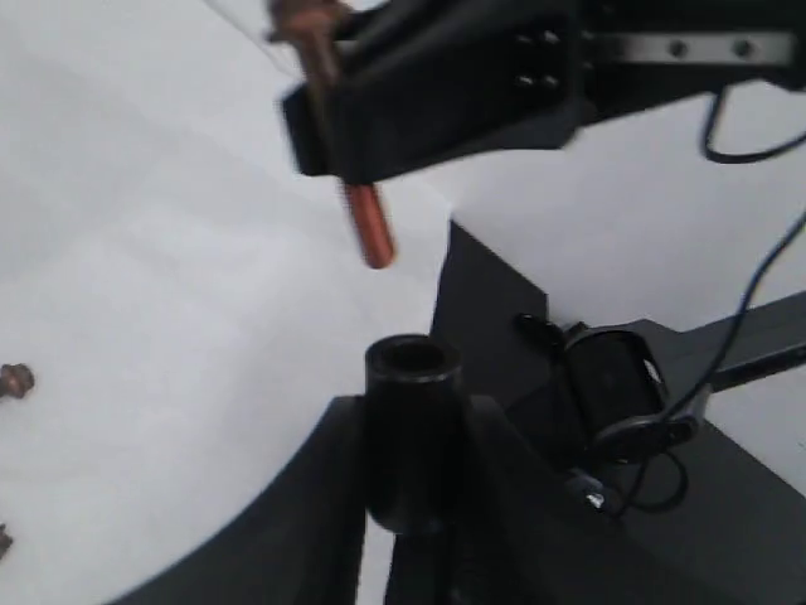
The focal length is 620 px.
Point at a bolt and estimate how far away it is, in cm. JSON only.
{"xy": [18, 381], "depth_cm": 32.7}
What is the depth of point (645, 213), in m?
0.682
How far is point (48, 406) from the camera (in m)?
0.340
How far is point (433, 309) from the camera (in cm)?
61.2
